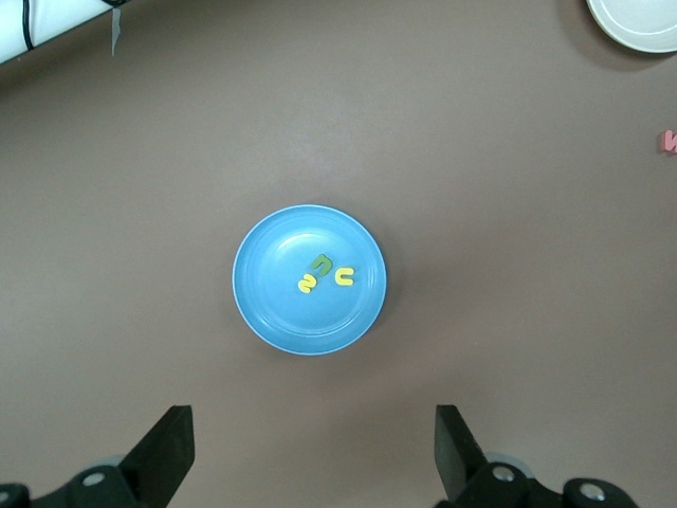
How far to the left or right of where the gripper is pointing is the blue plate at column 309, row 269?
3.3 centimetres left
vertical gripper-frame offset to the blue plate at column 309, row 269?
1.5 centimetres up
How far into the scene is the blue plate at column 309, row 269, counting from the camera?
53.9 centimetres
